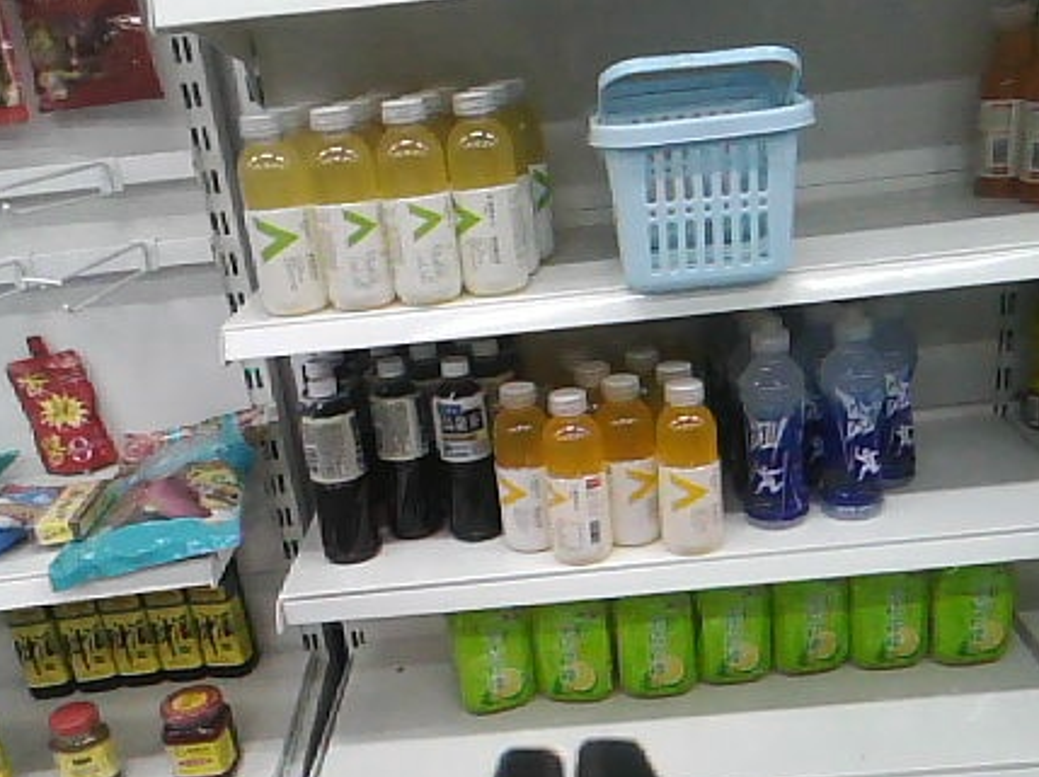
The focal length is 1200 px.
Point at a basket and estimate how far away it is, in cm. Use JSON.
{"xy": [703, 165], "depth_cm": 106.1}
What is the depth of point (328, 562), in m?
1.35
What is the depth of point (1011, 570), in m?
1.45
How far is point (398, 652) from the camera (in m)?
1.65
